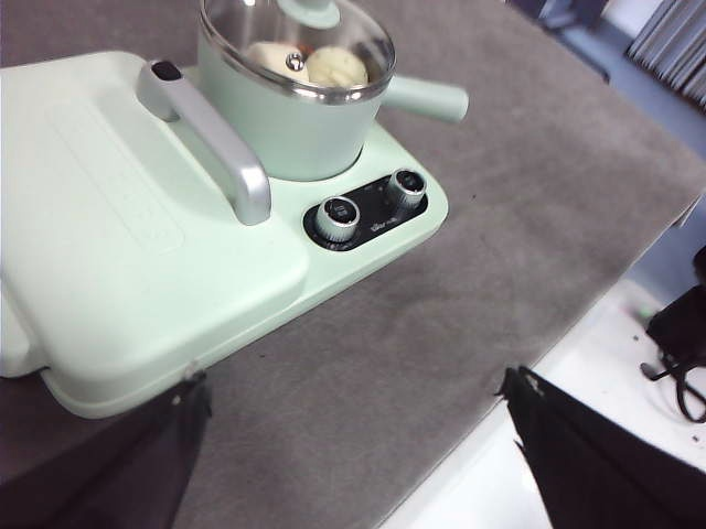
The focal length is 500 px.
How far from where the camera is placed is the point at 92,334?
268mm

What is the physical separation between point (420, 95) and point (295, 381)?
27.4 cm

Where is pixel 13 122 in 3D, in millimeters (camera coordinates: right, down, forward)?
(-228, -93, 329)

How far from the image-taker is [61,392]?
0.912ft

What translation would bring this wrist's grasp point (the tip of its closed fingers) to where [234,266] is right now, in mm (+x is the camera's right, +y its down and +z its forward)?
(-81, -29, 193)

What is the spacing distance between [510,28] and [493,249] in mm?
546

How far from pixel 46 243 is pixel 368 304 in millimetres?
246

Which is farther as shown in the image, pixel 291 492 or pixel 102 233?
pixel 291 492

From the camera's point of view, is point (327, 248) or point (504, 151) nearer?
point (327, 248)

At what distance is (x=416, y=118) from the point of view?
2.094ft

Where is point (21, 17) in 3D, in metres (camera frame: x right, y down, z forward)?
(-0.353, -0.258, 0.517)

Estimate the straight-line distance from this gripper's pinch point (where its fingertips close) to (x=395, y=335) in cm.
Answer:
31.2

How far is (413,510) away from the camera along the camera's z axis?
13.91 inches

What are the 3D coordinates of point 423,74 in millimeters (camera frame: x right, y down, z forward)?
(86, -268, 705)

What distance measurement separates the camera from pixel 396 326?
0.44 m

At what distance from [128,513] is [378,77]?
37.0 cm

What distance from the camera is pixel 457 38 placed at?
803mm

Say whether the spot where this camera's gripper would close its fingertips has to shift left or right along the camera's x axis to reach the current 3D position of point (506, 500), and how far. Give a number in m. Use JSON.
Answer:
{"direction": "right", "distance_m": 0.109}

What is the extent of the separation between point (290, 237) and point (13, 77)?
0.23m

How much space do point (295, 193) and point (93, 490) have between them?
35.1 cm

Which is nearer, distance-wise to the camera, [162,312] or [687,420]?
[162,312]

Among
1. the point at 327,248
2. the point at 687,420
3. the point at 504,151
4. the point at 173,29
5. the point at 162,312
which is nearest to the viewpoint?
the point at 162,312

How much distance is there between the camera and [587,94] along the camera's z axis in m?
0.83

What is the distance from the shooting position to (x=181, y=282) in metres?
0.30

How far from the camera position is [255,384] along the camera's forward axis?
36.8 cm

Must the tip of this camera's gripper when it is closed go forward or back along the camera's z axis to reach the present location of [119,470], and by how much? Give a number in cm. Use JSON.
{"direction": "back", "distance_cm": 3.9}

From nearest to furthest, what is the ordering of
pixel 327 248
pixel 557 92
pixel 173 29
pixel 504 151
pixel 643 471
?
pixel 643 471, pixel 327 248, pixel 173 29, pixel 504 151, pixel 557 92
